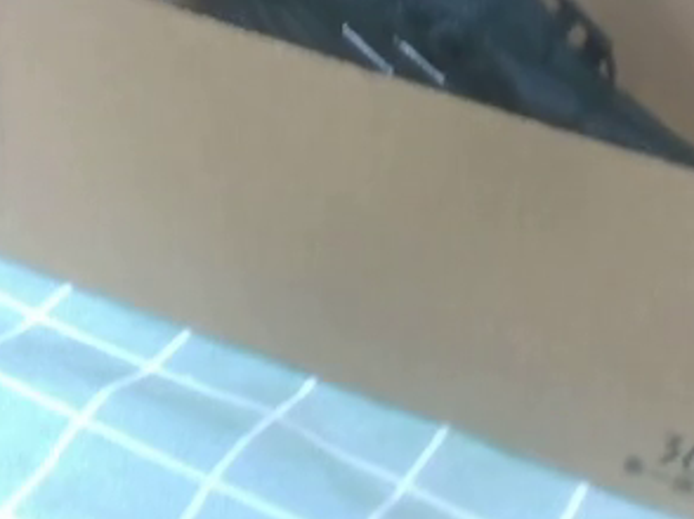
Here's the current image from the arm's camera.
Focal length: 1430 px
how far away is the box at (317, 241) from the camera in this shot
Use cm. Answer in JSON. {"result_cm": 48.8}
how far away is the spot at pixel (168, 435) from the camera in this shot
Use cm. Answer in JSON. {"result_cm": 47.4}
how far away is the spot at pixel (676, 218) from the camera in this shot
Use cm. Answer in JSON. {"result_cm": 42.3}
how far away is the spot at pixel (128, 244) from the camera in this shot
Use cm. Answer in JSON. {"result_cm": 52.5}
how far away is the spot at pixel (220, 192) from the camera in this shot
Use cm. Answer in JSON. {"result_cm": 49.1}
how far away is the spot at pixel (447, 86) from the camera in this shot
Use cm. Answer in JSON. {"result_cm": 52.9}
